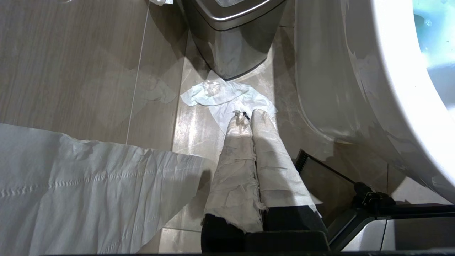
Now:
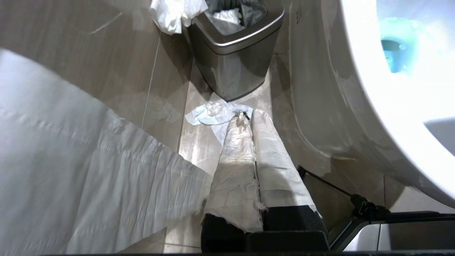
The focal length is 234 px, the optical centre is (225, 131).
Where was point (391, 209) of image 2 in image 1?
[393, 195]
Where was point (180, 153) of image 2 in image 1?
[175, 135]
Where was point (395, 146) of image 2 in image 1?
[421, 151]
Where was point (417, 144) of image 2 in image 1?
[449, 149]
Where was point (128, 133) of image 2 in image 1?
[99, 153]
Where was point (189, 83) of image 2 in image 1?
[184, 59]
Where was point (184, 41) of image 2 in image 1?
[177, 12]
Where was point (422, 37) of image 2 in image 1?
[454, 10]
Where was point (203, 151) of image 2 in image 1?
[201, 134]
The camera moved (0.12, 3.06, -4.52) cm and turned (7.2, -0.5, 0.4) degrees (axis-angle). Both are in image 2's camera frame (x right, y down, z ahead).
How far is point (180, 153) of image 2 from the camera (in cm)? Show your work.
Same point in image 1: (175, 135)
Lens distortion: small
Without the rotation = (175, 135) rotated by (-7.2, 0.5, -0.4) degrees = (177, 165)
Shift in y = 165 - 153 = 12 px
Pixels from centre = 165 - 131 = 34 px
Depth = (focal length * move down - pixels from centre * move ahead) / shift = (234 * 3.06 - 34 * (-4.52)) / 12 = (716.04 - (-153.68)) / 12 = 869.72 / 12 = 72.5 cm
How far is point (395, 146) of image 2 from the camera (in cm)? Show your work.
Same point in image 1: (421, 151)
Lens distortion: too large to triangulate
Estimated depth: about 27.8 cm
